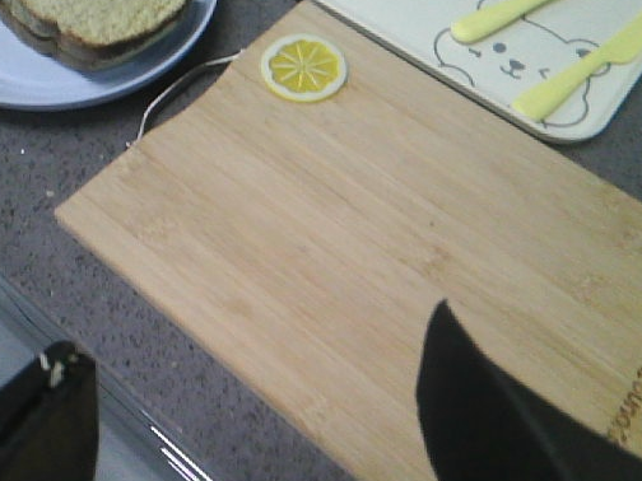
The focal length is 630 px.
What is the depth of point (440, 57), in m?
0.446
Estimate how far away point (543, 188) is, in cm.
38.1
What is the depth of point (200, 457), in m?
0.317
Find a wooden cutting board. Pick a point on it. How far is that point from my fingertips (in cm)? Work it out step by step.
Where the fingertips would meet: pixel (256, 382), depth ≈ 11.7 cm
Wooden cutting board: pixel (299, 234), depth ≈ 36.1 cm
Forward = object depth - fingertip depth = 36.1 - 11.7 = 24.4 cm
Right of the fingertips ≈ 3.1 cm
Down from the fingertips ≈ -1.8 cm
Distance = sqrt(forward^2 + right^2 + down^2) = sqrt(24.4^2 + 3.1^2 + (-1.8)^2) = 24.7 cm
